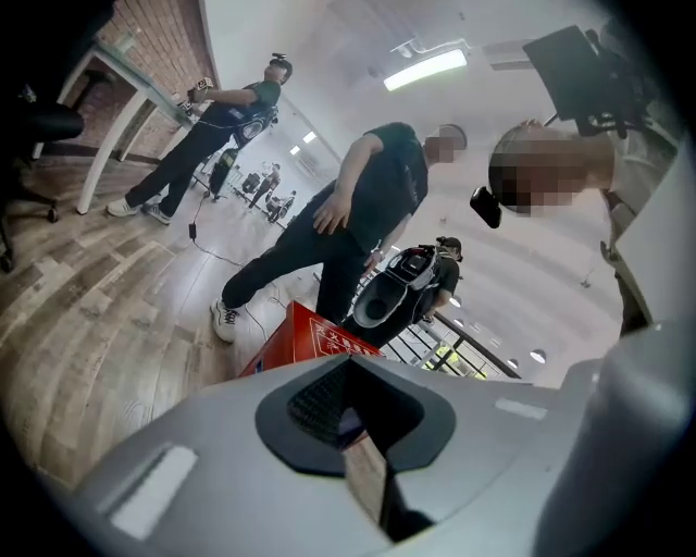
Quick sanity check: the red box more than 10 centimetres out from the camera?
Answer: yep
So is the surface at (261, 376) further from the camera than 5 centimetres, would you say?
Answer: yep
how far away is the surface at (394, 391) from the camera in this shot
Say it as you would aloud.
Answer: seven centimetres
